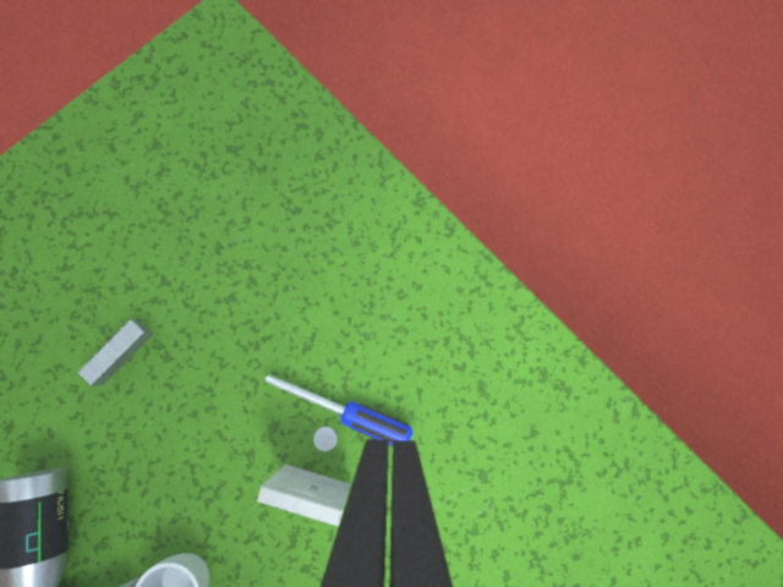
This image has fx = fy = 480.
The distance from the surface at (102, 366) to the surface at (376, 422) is 8.9 in.
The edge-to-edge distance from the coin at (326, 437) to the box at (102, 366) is 6.4 in.
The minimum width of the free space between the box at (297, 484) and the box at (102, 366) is 6.2 in.
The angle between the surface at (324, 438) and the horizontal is 0 degrees.
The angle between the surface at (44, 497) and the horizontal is 53 degrees.
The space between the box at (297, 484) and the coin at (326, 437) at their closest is 0.7 in.
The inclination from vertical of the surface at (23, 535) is 70 degrees.
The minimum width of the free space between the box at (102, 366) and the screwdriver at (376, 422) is 4.2 in.
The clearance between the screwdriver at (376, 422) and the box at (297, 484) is 1.6 in.
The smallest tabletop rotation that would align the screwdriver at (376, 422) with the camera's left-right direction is 23 degrees.
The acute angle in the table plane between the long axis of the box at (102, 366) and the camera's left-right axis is 48 degrees.
